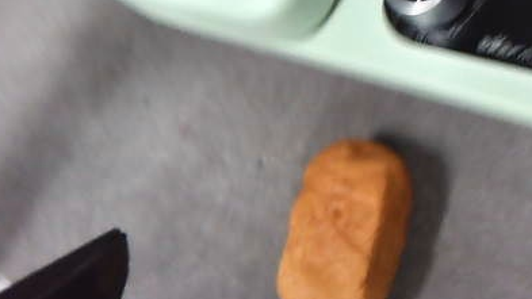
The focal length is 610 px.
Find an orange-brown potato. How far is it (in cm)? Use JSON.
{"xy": [352, 204], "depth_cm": 28.1}
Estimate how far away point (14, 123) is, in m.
0.49
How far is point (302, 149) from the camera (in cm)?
35.8
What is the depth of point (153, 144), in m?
0.42
